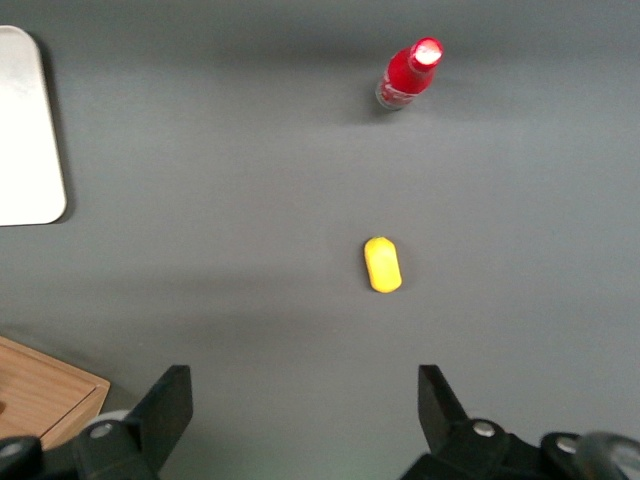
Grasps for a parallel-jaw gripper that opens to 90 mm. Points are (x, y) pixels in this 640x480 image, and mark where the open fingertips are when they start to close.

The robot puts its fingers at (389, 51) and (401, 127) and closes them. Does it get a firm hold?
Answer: No

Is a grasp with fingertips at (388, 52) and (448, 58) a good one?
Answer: Yes

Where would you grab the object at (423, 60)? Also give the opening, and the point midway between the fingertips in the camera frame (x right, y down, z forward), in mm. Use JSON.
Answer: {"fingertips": [[380, 60], [452, 78]], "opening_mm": 76, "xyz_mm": [93, -174, 390]}

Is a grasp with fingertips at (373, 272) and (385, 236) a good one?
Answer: No

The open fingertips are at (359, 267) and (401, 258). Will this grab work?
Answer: Yes

